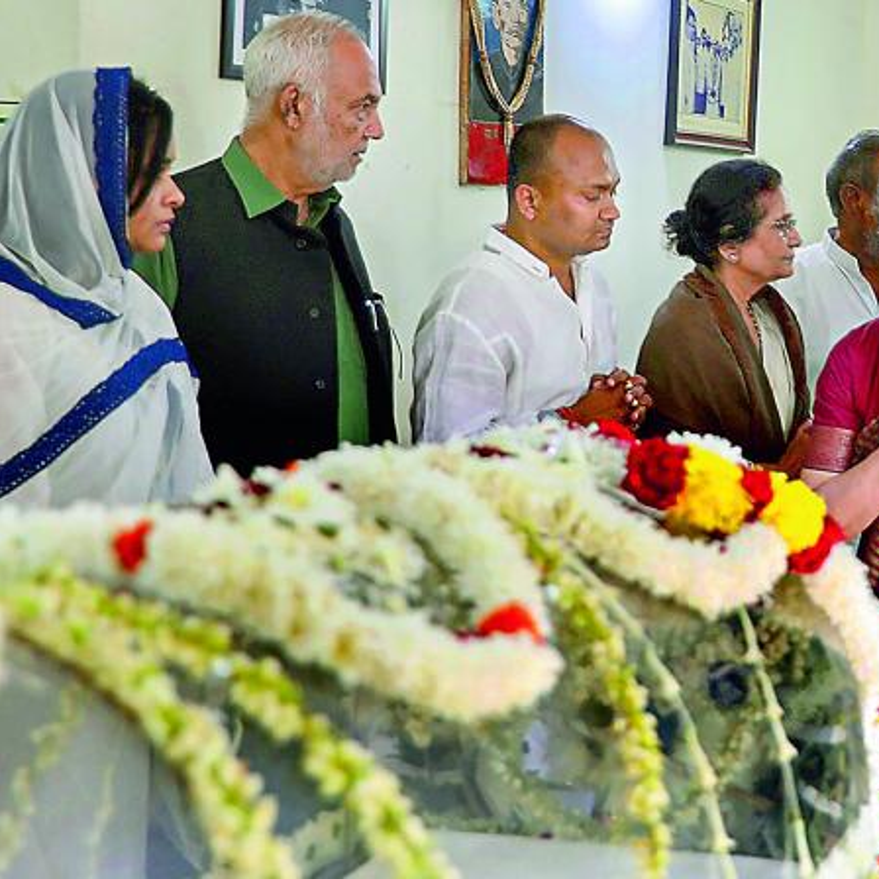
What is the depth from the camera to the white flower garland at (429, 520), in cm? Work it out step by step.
Edge pixels: (345, 448), (547, 635)
Physical size across the line of sight ≈ 26.9 cm
Size in pixels = √((547 - 345)² + (635 - 448)²) = 275 px
Focal length ≈ 1880 px
Depth = focal length · physical size / size in pixels = 1880 · 26.9 / 275 = 183.9 cm
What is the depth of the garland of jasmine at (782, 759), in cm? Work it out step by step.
Edge pixels: (745, 609), (809, 878)
Physical size across the line of sight ≈ 32.3 cm
Size in pixels = √((809 - 745)² + (878 - 609)²) = 277 px
Depth = focal length · physical size / size in pixels = 1880 · 32.3 / 277 = 219.2 cm
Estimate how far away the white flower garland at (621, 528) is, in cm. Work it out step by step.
Edge pixels: (429, 458), (786, 567)
Physical size across the line of sight ≈ 40.6 cm
Size in pixels = √((786 - 429)² + (567 - 458)²) = 373 px
Depth = focal length · physical size / size in pixels = 1880 · 40.6 / 373 = 204.6 cm
